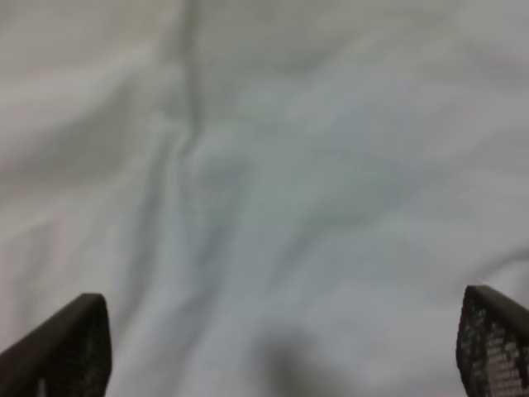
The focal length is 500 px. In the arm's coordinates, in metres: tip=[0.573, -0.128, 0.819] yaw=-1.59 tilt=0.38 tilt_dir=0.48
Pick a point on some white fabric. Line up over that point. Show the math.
White fabric: pixel (350, 188)
Going straight down, the gripper lands at: (312, 263)
Gap right in the picture ≈ 0.014 m
Gap up in the picture ≈ 0.030 m
Picture right, in the arm's axes = (cos(yaw), sin(yaw)) = (cos(-1.59), sin(-1.59)) = (-0.019, -1.000)
Picture up, in the arm's axes = (-sin(yaw), cos(yaw)) = (1.000, -0.019)
Move = gap right × picture right + gap up × picture up = 0.014 × (-0.019, -1.000) + 0.030 × (1.000, -0.019) = (0.030, -0.015) m
New position = tip + move = (0.573, -0.128) + (0.030, -0.015) = (0.603, -0.143) m
Distance to move = √(0.030² + (-0.015)²) = 0.034 m
Lined up already (within 0.02 m)? 0.034 ≥ 0.02, so no
